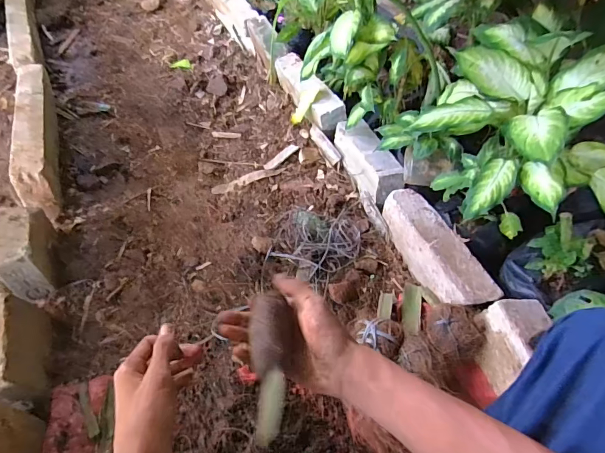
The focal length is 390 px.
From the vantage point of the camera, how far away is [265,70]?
1399 millimetres

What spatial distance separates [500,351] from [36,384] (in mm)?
833

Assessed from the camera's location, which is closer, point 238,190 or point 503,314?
point 503,314

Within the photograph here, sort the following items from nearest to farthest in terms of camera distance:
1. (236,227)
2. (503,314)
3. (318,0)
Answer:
(503,314) → (236,227) → (318,0)

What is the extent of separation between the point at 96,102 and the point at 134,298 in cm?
77.4

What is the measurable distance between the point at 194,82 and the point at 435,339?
114.9cm

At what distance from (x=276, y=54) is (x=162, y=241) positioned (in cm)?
72.4

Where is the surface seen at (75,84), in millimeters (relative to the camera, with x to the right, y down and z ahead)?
(-798, -499, 1347)

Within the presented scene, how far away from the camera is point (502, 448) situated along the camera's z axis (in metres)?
0.310

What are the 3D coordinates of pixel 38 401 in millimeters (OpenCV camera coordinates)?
(-483, 319, 697)

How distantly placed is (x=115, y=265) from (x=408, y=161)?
2.334 feet

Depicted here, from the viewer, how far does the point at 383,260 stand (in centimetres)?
91.1

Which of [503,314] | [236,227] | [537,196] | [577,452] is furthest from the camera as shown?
[236,227]

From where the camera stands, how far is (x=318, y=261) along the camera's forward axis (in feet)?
2.967

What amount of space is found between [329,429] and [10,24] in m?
1.623

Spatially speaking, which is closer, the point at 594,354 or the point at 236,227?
the point at 594,354

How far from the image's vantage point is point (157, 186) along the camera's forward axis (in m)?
1.083

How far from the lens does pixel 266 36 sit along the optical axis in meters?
1.352

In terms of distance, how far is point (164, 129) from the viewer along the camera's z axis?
1.234m

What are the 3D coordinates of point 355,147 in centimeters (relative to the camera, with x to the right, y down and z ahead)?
(13.0, -19.8, 99.0)

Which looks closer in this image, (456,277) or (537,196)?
(537,196)

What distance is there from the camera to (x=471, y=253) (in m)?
0.782

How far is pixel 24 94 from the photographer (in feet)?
3.538
